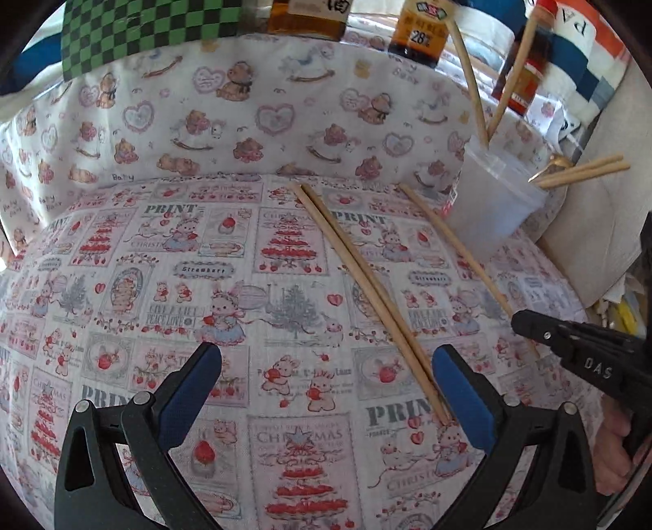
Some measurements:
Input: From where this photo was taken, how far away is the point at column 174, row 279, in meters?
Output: 0.151 m
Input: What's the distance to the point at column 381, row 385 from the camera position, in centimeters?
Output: 13.4 cm
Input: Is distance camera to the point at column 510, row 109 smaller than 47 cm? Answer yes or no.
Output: yes
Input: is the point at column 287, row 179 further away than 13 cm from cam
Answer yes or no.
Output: yes
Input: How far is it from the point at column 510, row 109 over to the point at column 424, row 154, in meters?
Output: 0.176 m
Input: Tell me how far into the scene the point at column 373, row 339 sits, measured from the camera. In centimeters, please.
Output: 15.3 cm
